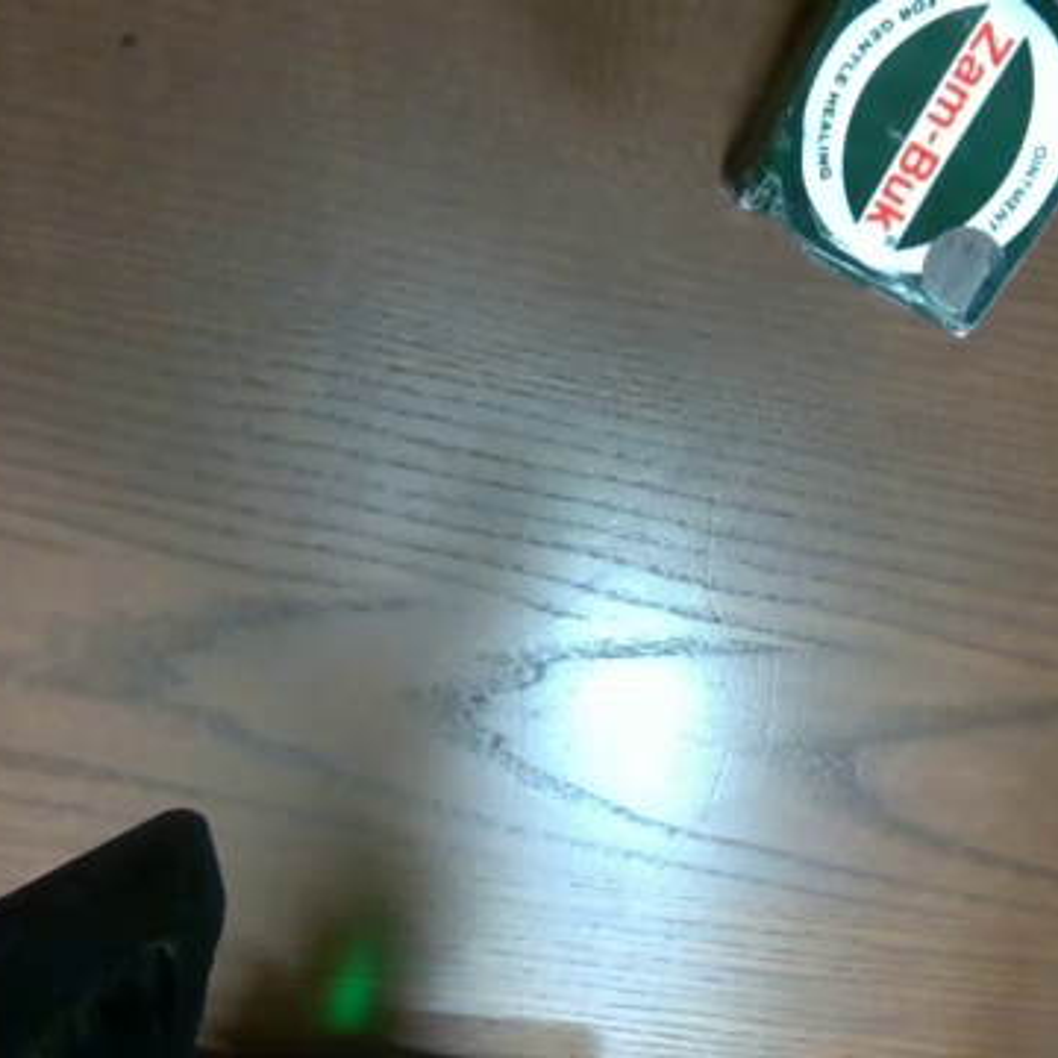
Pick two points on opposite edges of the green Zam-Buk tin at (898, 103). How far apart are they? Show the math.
Physical size ≈ 6.0 cm
Edges: (812, 47), (1056, 206)
Apparent size = √((1056 − 812)² + (206 − 47)²) = 291 px
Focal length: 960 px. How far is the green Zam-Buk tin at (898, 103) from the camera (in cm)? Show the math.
Distance from the camera = focal length × physical size / apparent size = 960 × 6.0 / 291 = 19.8 cm
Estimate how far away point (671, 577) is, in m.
0.261
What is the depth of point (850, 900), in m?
0.316
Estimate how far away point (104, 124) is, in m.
0.208
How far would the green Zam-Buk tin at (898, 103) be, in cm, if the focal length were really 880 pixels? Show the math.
Distance from the camera = focal length × physical size / apparent size = 880 × 6.0 / 291 = 18.1 cm
